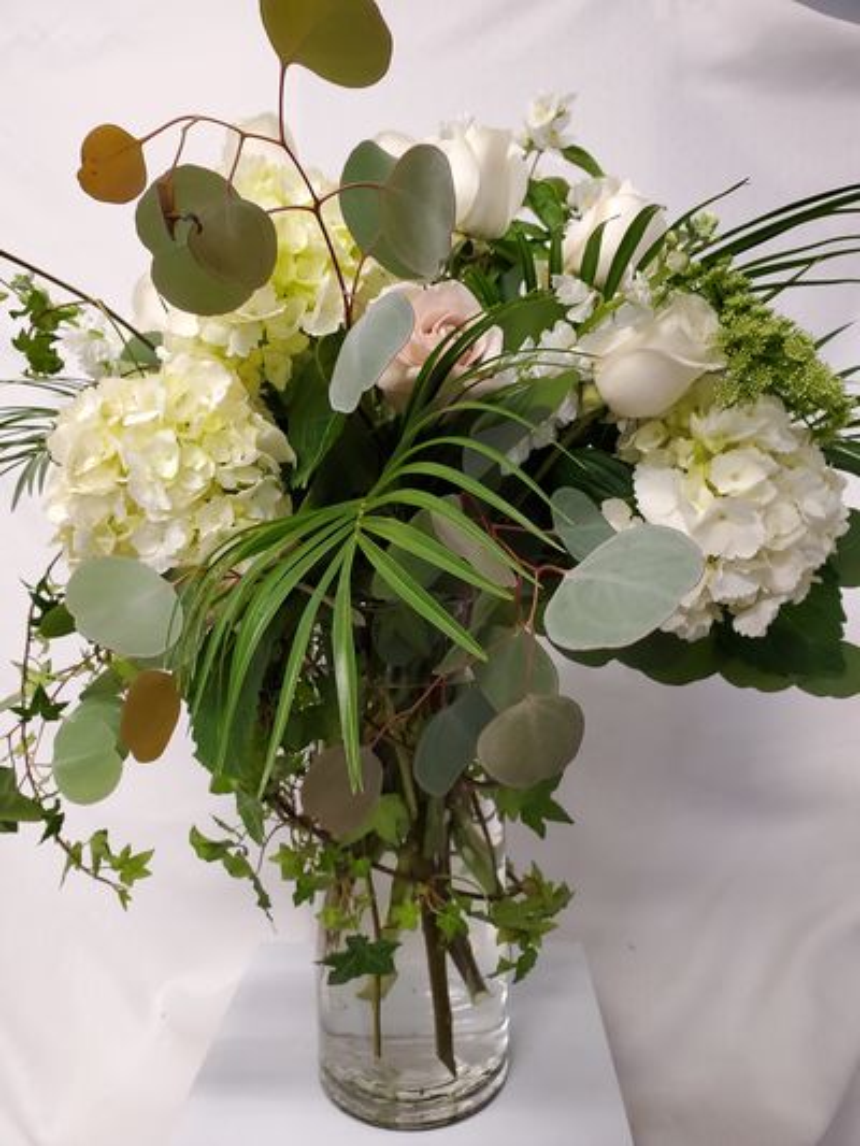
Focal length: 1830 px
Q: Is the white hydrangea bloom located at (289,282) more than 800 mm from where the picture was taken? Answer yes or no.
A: yes
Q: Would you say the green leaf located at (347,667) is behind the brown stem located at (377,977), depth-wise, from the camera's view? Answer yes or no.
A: no
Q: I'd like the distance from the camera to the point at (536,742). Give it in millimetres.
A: Estimated at 975 mm.
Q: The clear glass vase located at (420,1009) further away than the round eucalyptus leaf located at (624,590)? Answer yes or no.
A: yes
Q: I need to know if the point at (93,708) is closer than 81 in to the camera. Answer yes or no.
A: yes
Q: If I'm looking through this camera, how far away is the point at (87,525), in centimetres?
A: It's roughly 102.6 cm from the lens.
